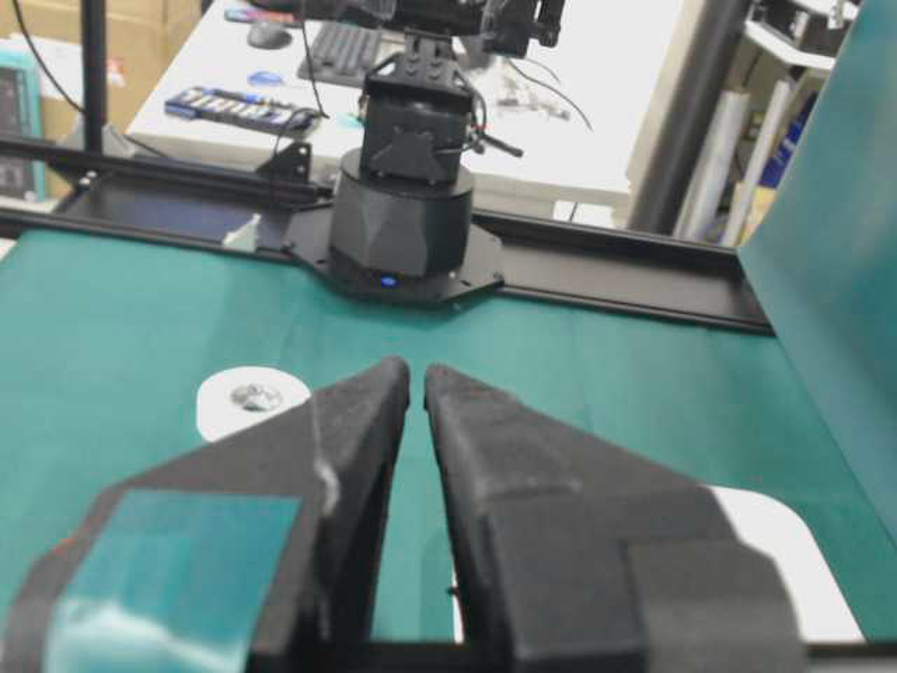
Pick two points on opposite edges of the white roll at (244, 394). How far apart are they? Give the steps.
Actual size: about 7.4 cm
Endpoints: (196, 414), (293, 376)
Size in pixels = sqrt((293 - 196)^2 + (414 - 376)^2) = 104 px
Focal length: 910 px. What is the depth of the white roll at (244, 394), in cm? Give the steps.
Distance from the camera = focal length * actual size / size in pixels = 910 * 7.4 / 104 = 64.8 cm
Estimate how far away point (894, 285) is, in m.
0.683
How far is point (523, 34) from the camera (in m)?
0.701
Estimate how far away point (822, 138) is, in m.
0.846
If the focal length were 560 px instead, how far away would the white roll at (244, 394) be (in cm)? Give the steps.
Distance from the camera = focal length * actual size / size in pixels = 560 * 7.4 / 104 = 39.8 cm
